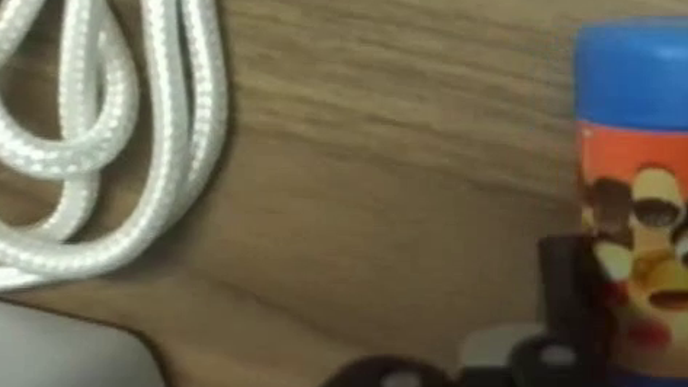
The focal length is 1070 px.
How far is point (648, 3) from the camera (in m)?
0.179
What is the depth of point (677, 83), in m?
0.151
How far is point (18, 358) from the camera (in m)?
0.189
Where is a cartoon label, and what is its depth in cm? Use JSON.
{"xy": [680, 189], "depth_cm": 15.3}
